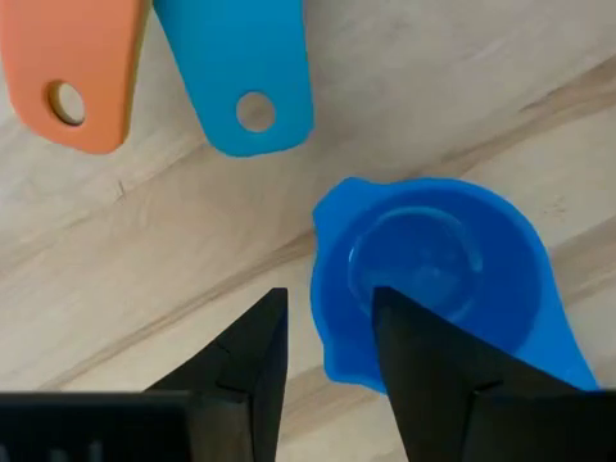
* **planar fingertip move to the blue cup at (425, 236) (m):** right 0.030; up 0.012
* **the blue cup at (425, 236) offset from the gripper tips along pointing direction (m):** 0.021
